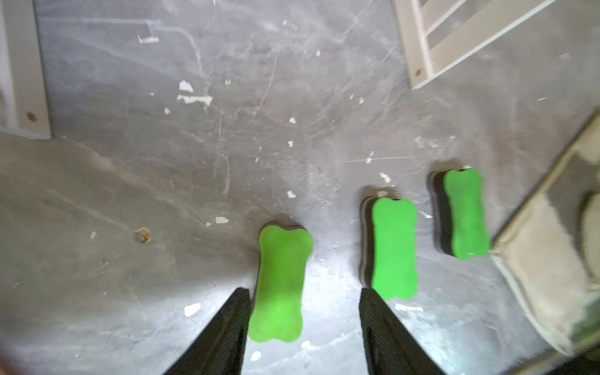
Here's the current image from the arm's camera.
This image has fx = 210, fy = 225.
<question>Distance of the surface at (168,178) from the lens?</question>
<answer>5.9 inches</answer>
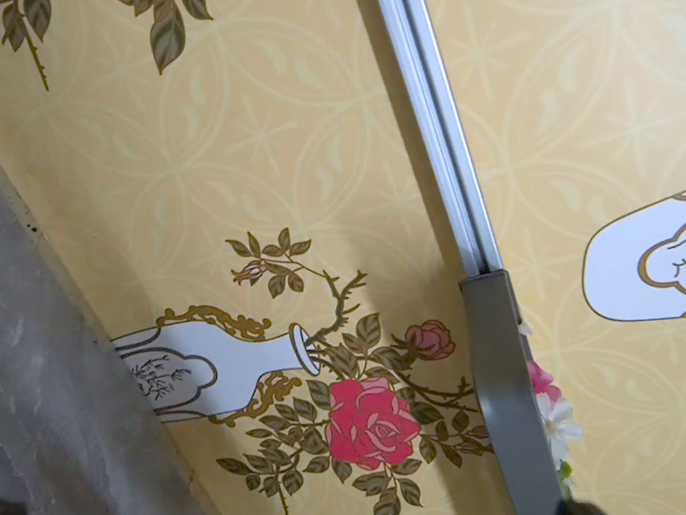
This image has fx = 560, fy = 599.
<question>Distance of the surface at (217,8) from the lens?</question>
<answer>16.5 inches</answer>
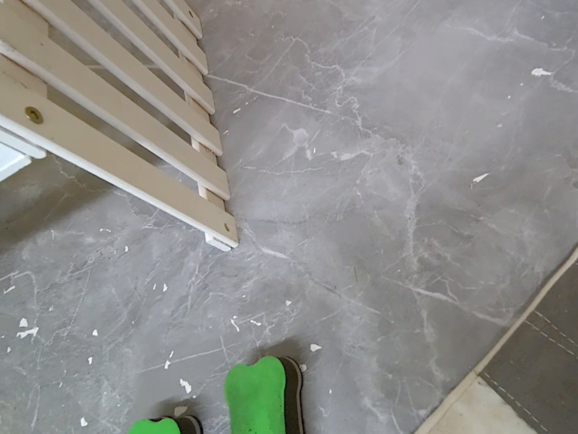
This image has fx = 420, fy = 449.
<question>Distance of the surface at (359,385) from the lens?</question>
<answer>8.7 inches</answer>
